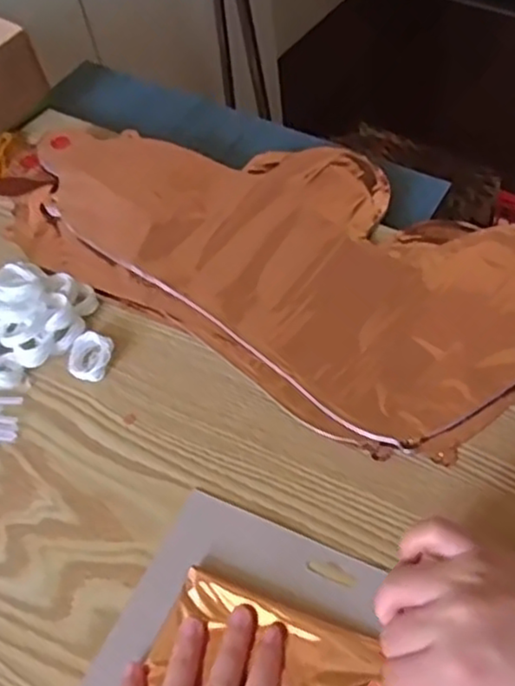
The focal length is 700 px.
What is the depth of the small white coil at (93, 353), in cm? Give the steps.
Edges: (98, 333), (80, 379)
True size ≈ 3.3 cm
Size in pixels = √((98 − 80)² + (379 − 333)²) = 49 px
Depth = focal length × true size ÷ size in pixels = 700 × 3.3 ÷ 49 = 47.1 cm
